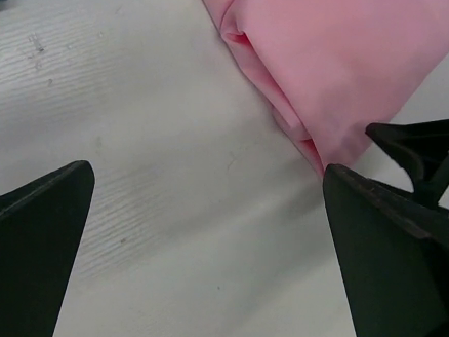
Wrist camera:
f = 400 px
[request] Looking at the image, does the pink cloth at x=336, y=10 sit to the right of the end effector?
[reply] yes
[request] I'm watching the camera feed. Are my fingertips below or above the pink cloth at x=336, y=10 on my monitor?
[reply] below
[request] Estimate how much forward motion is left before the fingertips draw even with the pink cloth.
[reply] about 20.5 cm
